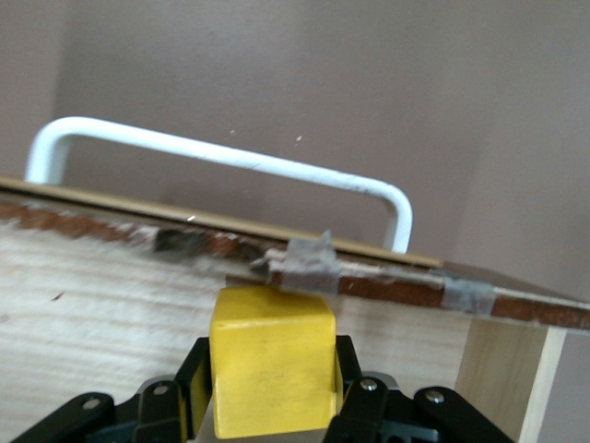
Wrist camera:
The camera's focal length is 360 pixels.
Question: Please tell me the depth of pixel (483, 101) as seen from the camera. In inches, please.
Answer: 12.3 in

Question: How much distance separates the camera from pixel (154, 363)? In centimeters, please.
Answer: 18.8 cm

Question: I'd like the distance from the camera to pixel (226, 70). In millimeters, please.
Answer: 282 mm

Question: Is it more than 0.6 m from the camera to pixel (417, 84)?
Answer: no

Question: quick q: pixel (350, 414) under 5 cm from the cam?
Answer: no

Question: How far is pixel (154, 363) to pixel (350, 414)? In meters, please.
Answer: 0.131 m

